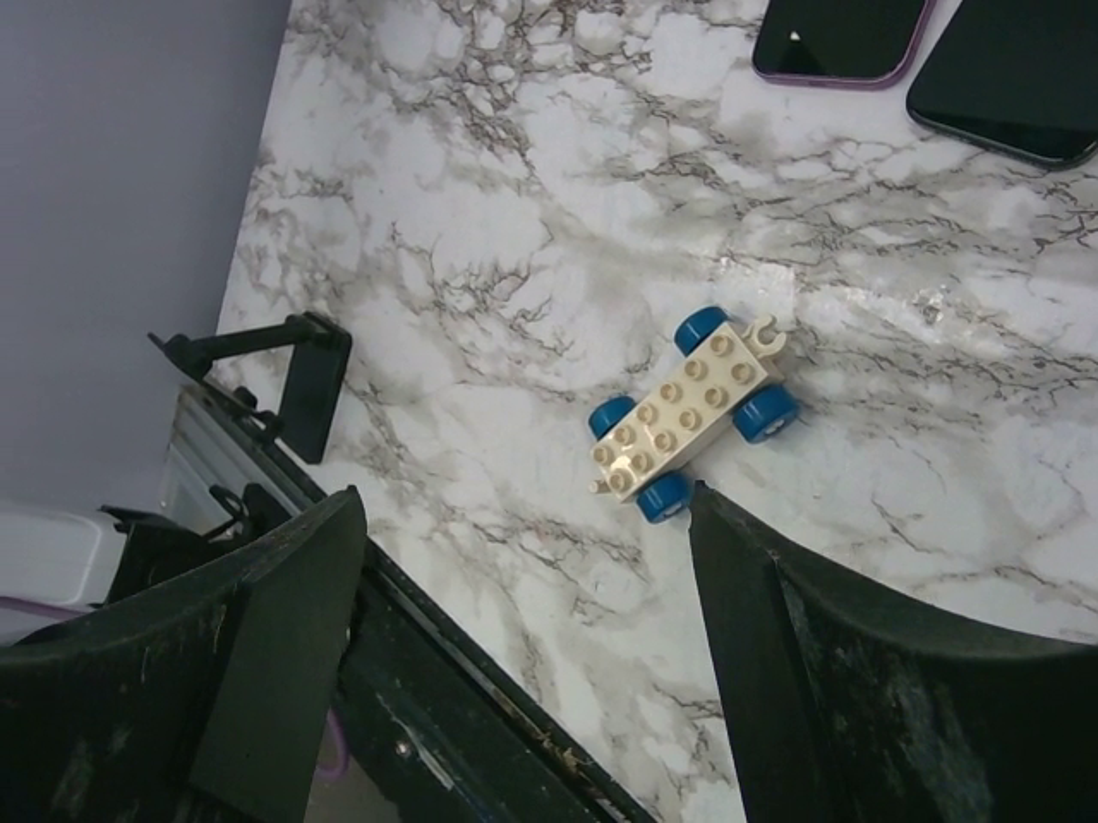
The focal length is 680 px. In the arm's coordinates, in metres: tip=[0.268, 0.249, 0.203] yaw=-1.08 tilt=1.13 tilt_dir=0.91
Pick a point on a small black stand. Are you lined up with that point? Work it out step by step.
Small black stand: at (321, 343)
Spot straight below the gripper: (820, 491)
Gap right in the image ~ -0.367 m
Gap up in the image ~ 0.113 m
Image right, in the arm's axes = (cos(yaw), sin(yaw)) = (cos(-1.08), sin(-1.08)) = (0.471, -0.882)
Image up, in the arm's axes = (-sin(yaw), cos(yaw)) = (0.882, 0.471)
Move = gap right * image right + gap up * image up = -0.367 * (0.471, -0.882) + 0.113 * (0.882, 0.471) = (-0.073, 0.377) m
New position = tip + move = (0.268, 0.249) + (-0.073, 0.377) = (0.195, 0.626) m
Length of the move = sqrt((-0.073)**2 + 0.377**2) = 0.384 m
Lined up (within 0.02 m)? 0.384 >= 0.02, so no
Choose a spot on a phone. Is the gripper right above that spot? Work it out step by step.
Phone: at (848, 43)
Spot straight below the gripper: (820, 491)
Gap right in the image ~ 0.027 m
Gap up in the image ~ 0.188 m
Image right, in the arm's axes = (cos(yaw), sin(yaw)) = (cos(-1.08), sin(-1.08)) = (0.471, -0.882)
Image up, in the arm's axes = (-sin(yaw), cos(yaw)) = (0.882, 0.471)
Move = gap right * image right + gap up * image up = 0.027 * (0.471, -0.882) + 0.188 * (0.882, 0.471) = (0.179, 0.065) m
New position = tip + move = (0.268, 0.249) + (0.179, 0.065) = (0.447, 0.314) m
Length of the move = sqrt(0.179**2 + 0.065**2) = 0.190 m
Lined up (within 0.02 m)? 0.190 >= 0.02, so no
